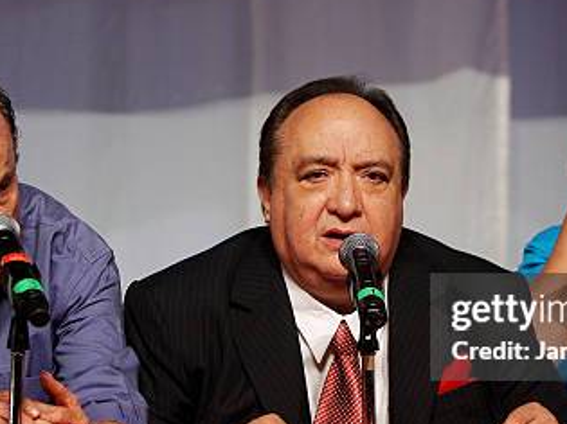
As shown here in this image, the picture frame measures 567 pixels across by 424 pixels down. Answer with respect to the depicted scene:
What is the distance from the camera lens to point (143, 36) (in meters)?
9.95

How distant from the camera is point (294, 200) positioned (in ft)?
21.7

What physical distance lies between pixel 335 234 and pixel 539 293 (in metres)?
1.34

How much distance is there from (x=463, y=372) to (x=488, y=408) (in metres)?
0.09

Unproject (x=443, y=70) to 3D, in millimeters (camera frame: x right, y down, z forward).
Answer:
(440, -388, 9677)

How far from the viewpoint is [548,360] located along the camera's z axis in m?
7.07

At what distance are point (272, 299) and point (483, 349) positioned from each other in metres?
0.45

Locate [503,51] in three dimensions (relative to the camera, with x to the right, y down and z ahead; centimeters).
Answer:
(60, -44, 961)

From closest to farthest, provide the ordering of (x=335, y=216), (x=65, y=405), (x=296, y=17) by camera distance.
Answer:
(x=65, y=405)
(x=335, y=216)
(x=296, y=17)

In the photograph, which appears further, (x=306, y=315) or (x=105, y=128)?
(x=105, y=128)

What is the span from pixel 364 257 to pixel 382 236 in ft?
3.80

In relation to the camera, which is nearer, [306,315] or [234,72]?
[306,315]

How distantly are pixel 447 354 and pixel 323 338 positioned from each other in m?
0.25

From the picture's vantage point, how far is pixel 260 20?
32.2 feet

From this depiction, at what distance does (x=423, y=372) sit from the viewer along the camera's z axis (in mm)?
6535

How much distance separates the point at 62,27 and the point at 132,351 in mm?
3554

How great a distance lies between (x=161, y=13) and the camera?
32.6 feet

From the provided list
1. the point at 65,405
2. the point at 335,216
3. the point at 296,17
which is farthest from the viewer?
the point at 296,17

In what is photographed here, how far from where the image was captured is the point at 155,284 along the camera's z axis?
22.2 feet

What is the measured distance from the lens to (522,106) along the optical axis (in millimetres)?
9798

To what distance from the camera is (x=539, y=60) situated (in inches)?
387

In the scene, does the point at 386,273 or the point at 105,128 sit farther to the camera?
the point at 105,128

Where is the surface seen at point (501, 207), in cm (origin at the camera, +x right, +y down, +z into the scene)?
(59, -1, 960)
